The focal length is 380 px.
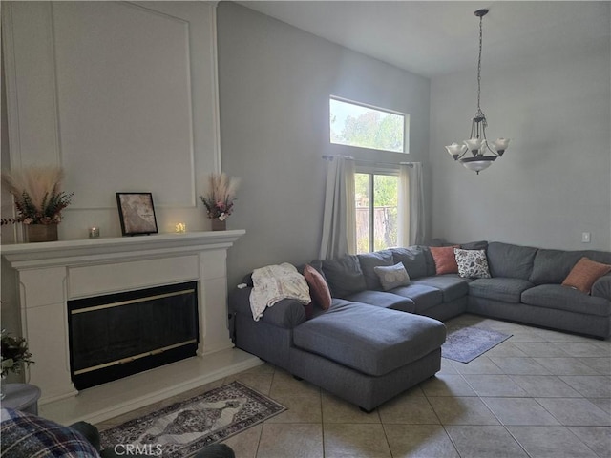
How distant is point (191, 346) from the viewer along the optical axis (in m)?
3.51

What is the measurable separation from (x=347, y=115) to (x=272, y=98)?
1317 mm

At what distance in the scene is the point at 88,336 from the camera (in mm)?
2920

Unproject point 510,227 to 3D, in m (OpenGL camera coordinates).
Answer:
(2.93, 0.02, -5.49)

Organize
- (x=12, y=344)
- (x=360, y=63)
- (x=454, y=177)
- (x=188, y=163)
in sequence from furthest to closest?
(x=454, y=177) > (x=360, y=63) > (x=188, y=163) > (x=12, y=344)

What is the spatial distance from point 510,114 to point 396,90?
162 cm

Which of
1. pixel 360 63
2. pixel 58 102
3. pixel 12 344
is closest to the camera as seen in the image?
pixel 12 344

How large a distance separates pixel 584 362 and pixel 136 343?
399 cm

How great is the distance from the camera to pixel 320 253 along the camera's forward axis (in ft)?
15.2

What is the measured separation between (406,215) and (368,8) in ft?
9.78

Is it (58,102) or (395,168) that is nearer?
(58,102)

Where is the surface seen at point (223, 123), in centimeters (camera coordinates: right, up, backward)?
(-79, 102, -371)

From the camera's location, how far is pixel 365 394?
262 cm

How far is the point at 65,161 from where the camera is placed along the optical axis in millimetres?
2771

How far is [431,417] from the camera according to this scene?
8.61ft

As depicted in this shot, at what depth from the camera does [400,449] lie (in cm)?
228

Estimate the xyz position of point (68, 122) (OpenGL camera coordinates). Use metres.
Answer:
(-1.71, 0.77, -2.78)

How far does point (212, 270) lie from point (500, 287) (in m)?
3.49

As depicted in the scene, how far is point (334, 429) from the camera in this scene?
98.0 inches

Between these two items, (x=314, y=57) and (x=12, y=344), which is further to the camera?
(x=314, y=57)

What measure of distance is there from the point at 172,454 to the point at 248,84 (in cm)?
323

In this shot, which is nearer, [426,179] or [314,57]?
[314,57]

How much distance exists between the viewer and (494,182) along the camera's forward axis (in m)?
5.62
